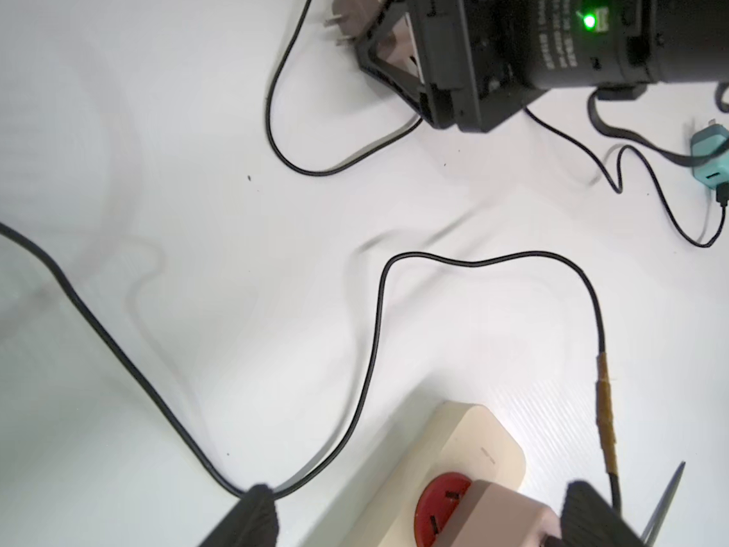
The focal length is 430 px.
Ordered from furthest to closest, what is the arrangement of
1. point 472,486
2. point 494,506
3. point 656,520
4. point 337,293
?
point 656,520 → point 337,293 → point 472,486 → point 494,506

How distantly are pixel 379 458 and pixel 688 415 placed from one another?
0.241 metres

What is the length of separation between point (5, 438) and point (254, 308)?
0.300ft

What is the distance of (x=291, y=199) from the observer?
222mm

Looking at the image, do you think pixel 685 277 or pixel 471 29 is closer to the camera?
pixel 471 29

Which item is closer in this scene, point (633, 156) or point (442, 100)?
point (442, 100)

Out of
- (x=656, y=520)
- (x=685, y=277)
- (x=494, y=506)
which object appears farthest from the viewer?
(x=685, y=277)

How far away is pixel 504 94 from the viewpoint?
0.621 feet

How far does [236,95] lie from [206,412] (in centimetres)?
14.2

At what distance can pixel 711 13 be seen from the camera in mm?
126

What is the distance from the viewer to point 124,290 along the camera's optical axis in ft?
0.625

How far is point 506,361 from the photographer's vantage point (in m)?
0.245

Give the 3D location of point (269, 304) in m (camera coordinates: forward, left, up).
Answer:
(0.208, 0.042, -0.013)

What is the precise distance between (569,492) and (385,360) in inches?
5.39

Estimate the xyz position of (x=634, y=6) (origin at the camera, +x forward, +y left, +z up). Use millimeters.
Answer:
(137, -94, 87)

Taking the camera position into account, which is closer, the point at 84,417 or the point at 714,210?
the point at 84,417

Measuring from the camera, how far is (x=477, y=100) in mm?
185

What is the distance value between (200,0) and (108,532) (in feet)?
0.739

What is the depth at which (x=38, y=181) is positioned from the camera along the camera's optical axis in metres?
0.189

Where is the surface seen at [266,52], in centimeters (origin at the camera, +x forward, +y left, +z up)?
(23.6, 5.0, 11.1)

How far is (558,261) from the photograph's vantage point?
0.276 meters

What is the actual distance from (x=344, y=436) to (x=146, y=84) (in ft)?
0.580

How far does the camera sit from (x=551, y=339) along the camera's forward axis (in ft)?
0.852
